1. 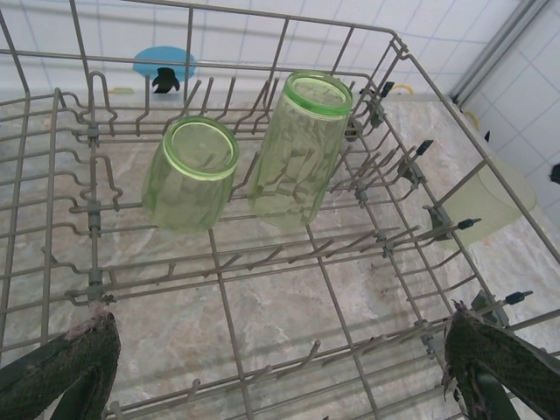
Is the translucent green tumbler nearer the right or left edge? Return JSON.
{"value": "left"}
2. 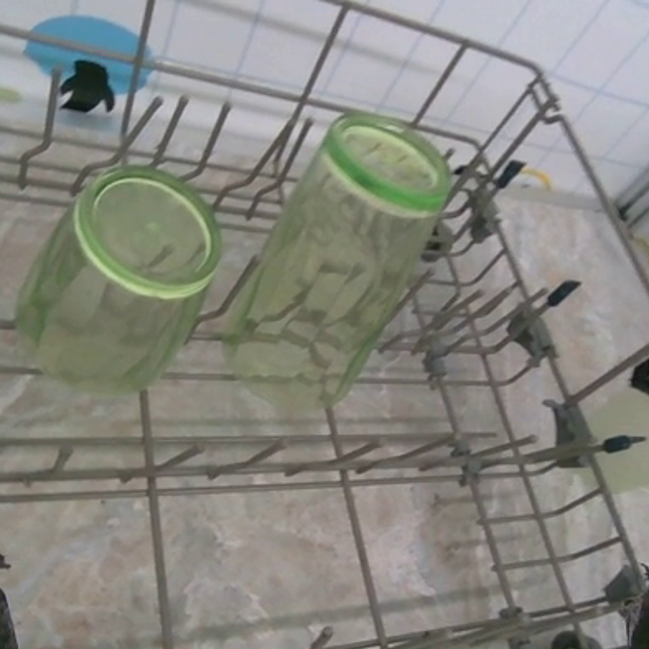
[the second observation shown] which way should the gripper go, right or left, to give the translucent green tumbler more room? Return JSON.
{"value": "right"}
